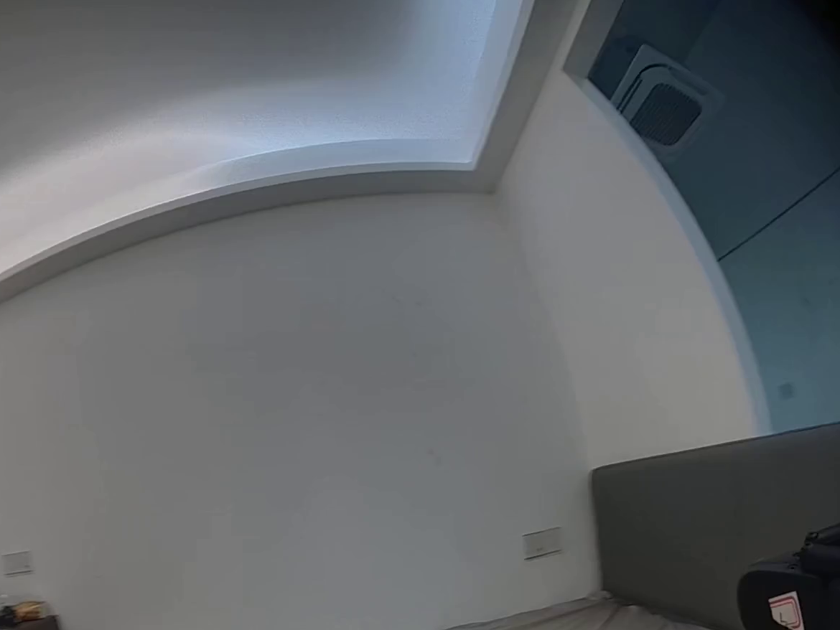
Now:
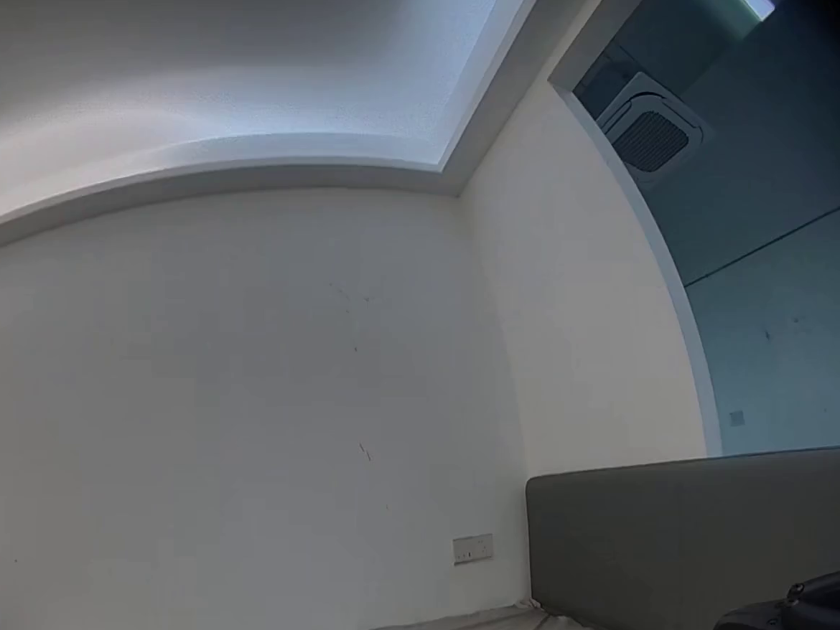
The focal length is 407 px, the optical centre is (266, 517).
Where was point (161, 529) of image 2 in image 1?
[241, 540]
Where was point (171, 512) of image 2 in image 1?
[251, 523]
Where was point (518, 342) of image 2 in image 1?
[571, 334]
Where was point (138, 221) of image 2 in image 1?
[191, 244]
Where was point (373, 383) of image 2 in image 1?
[436, 386]
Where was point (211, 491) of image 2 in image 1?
[288, 501]
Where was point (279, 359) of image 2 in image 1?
[344, 369]
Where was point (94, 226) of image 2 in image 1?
[148, 252]
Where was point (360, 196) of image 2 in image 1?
[402, 202]
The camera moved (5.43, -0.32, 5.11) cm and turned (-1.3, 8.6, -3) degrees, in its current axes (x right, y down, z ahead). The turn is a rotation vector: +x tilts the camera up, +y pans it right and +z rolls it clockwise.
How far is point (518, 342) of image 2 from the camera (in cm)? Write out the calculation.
Match in image 1: (571, 334)
Lens distortion: too large to triangulate
Estimated depth ~ 133.0 cm
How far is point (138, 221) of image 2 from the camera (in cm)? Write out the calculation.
Match in image 1: (191, 244)
Lens distortion: too large to triangulate
Estimated depth ~ 138.1 cm
